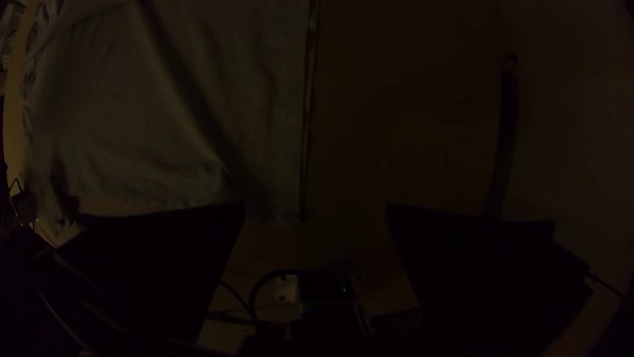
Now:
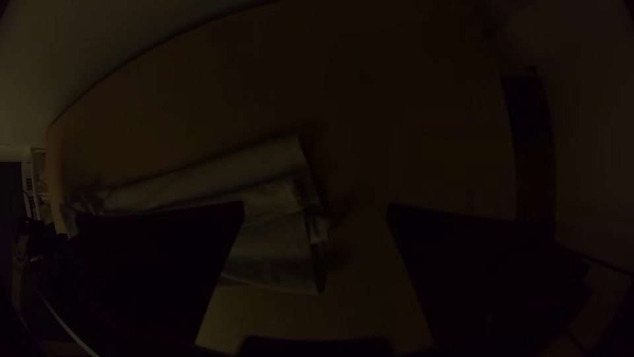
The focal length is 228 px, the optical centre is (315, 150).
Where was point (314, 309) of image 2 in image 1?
[283, 80]
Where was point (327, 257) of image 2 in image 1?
[321, 12]
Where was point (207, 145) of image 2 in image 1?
out of view
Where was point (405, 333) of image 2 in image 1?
[390, 173]
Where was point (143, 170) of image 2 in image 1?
out of view
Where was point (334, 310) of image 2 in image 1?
[310, 88]
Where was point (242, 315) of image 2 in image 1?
[180, 88]
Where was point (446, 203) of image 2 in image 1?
[441, 18]
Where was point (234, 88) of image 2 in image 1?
out of view
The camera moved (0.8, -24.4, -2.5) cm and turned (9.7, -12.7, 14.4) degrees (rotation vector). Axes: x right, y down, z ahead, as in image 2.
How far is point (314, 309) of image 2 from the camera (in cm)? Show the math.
Match in image 1: (283, 80)
Lens distortion: too large to triangulate
Depth ≈ 25.5 cm
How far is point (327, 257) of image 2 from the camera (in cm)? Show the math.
Match in image 1: (321, 12)
Lens distortion: too large to triangulate
Depth ≈ 25.6 cm
